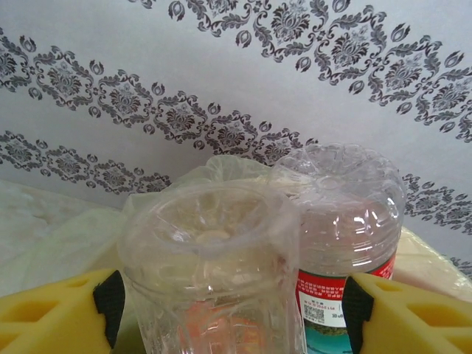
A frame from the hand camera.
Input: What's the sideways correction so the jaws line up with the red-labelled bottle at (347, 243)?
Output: The lateral shift required before the jaws line up with the red-labelled bottle at (347, 243) is 48 mm right.
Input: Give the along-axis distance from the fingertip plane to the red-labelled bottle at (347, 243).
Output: Along the gripper's pointing direction, the red-labelled bottle at (347, 243) lies ahead of the fingertips by 28 mm.
